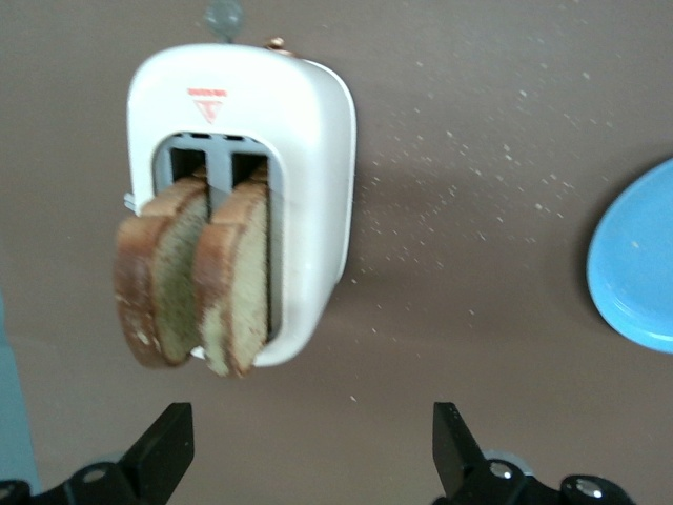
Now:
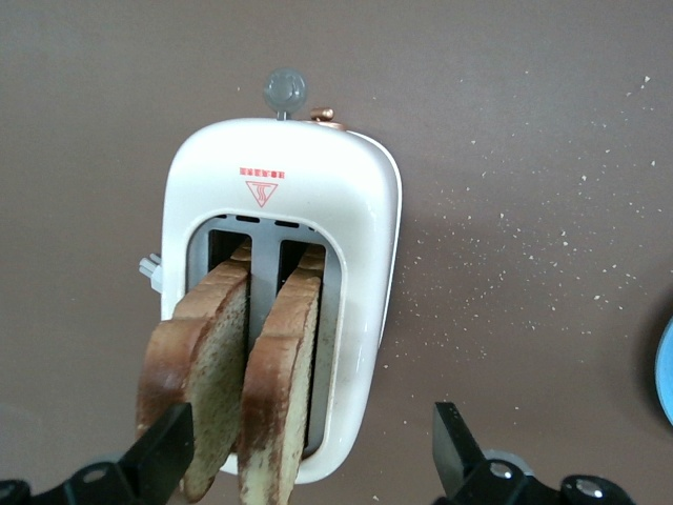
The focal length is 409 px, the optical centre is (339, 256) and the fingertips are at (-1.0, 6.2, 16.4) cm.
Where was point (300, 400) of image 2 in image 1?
[255, 286]
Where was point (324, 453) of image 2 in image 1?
[284, 336]
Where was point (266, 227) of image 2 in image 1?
[217, 142]
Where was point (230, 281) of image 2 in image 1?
[189, 189]
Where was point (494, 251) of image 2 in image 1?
[444, 169]
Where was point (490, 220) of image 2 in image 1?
[439, 139]
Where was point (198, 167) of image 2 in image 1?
[152, 91]
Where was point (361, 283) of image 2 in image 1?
[302, 186]
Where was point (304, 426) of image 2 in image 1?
[264, 313]
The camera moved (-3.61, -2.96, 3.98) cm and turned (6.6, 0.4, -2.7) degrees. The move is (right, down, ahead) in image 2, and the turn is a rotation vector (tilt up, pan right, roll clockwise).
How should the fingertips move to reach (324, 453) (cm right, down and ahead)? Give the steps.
In image 1: (284, 336)
Lens distortion: small
Without the rotation = (284, 336) rotated by (-6.6, -0.4, 2.7) degrees = (274, 383)
Shift in y = 383 − 453 = -70 px
Pixels from centre = 383 − 256 = 127 px
Depth = (focal length × move down − pixels from centre × move ahead) / shift = (409 × (-2.96) − 127 × 3.98) / (-70) = (-1210.64 − 505.46) / (-70) = -1716.1 / (-70) = 24.5 cm
Right of the camera = (x − centre x) × depth / focal length = (324 − 339) × 24.5 / 409 = -0.9 cm
Down from the camera = (y − centre y) × depth / focal length = (453 − 256) × 24.5 / 409 = 11.8 cm
From the fingertips = (right, down, depth) − fingertips = (-0.9, 11.8, 24.5) − (-1.0, 6.2, 16.4) = (0.1, 5.6, 8.1) cm
Would the fingertips close on that exact spot? no
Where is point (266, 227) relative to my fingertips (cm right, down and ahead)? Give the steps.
In image 1: (217, 142)
Lens distortion: small
Without the rotation = (217, 142) rotated by (-6.6, -0.4, 2.7) degrees = (221, 186)
Shift in x = 221 − 266 = -45 px
Pixels from centre = 221 − 339 = -118 px
Depth = (focal length × move right − pixels from centre × move ahead) / shift = (409 × (-3.61) − (-118) × 3.98) / (-45) = (-1476.49 − (-469.64)) / (-45) = -1006.85 / (-45) = 22.4 cm
Right of the camera = (x − centre x) × depth / focal length = (266 − 339) × 22.4 / 409 = -4.0 cm
Down from the camera = (y − centre y) × depth / focal length = (227 − 256) × 22.4 / 409 = -1.6 cm
From the fingertips = (right, down, depth) − fingertips = (-4.0, -1.6, 22.4) − (-1.0, 6.2, 16.4) = (-3.0, -7.8, 6.0) cm
Would the fingertips close on that exact spot? no
